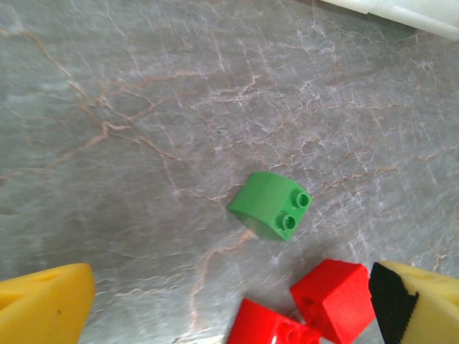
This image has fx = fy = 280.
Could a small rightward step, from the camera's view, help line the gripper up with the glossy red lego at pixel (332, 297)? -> yes
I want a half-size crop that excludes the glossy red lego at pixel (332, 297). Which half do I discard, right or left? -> right
